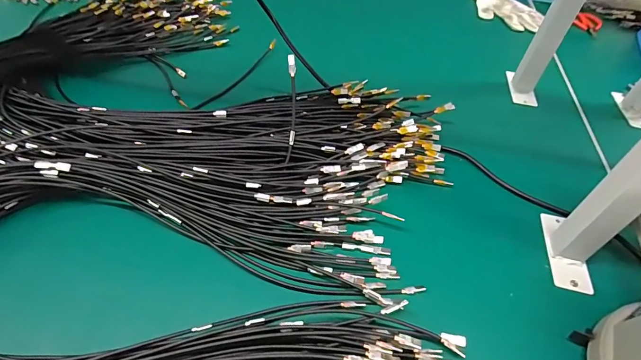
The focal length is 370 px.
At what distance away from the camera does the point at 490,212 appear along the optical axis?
453 millimetres

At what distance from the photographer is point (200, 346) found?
31.4cm

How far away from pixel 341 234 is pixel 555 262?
237 mm

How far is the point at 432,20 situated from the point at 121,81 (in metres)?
0.656

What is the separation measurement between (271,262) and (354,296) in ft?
0.302

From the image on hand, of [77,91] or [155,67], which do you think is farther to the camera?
[155,67]

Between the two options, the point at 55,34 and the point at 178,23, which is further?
the point at 178,23

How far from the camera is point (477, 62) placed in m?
0.744

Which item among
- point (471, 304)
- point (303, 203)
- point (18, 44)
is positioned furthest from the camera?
point (18, 44)

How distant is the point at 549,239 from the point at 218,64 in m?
0.575

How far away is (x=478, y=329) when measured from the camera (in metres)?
0.350

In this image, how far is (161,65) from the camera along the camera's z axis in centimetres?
64.1

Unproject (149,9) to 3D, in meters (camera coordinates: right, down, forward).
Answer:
(-0.328, -0.327, 0.714)

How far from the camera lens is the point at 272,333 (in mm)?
327

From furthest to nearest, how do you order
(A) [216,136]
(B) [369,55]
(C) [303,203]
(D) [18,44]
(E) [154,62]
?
(B) [369,55] → (E) [154,62] → (D) [18,44] → (A) [216,136] → (C) [303,203]

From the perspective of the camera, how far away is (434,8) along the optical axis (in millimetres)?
878

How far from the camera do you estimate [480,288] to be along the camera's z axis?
0.385 metres

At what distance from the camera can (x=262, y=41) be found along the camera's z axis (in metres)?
0.722

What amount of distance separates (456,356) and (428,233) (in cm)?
13.5

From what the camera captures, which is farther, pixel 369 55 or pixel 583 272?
pixel 369 55

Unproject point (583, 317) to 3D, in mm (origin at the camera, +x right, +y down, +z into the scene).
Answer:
(257, 135, 365)

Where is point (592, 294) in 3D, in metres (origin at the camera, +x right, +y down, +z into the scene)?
(0.283, 0.119, 0.388)

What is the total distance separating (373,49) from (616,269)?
0.532 m
